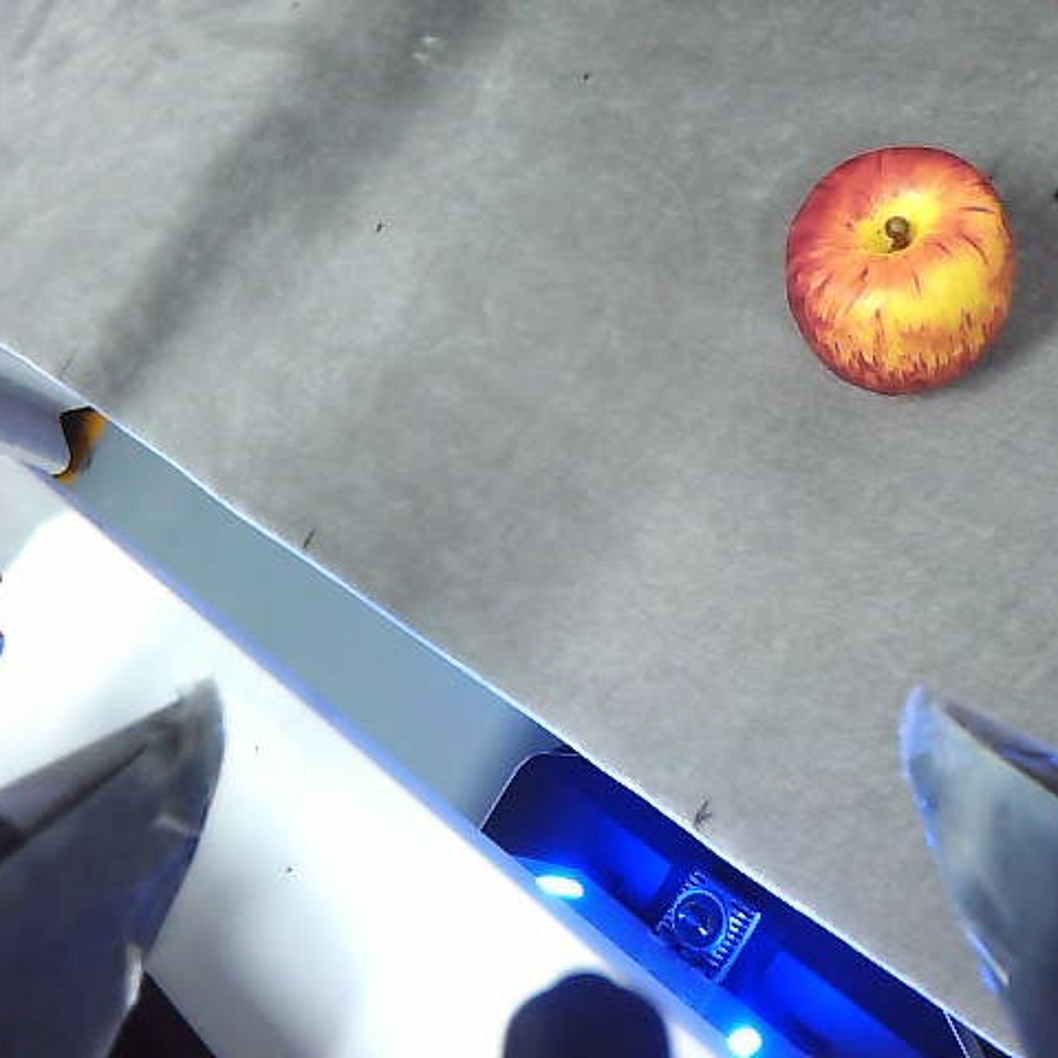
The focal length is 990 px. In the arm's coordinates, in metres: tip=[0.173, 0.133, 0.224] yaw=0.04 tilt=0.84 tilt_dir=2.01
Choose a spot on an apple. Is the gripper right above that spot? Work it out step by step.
Apple: pixel (902, 267)
Spot straight below the gripper: (829, 844)
Error right in the picture: about 0.046 m
Error up in the picture: about 0.157 m
Picture right, in the arm's axes = (cos(yaw), sin(yaw)) = (cos(0.04), sin(0.04)) = (0.999, 0.040)
Picture up, in the arm's axes = (-sin(yaw), cos(yaw)) = (-0.040, 0.999)
Move = error right * picture right + error up * picture up = 0.046 * (0.999, 0.040) + 0.157 * (-0.040, 0.999) = (0.040, 0.159) m
New position = tip + move = (0.173, 0.133) + (0.040, 0.159) = (0.213, 0.292) m
Distance to move = sqrt(0.040^2 + 0.159^2) = 0.164 m
Lined up (within 0.02 m)? 0.164 >= 0.02, so no
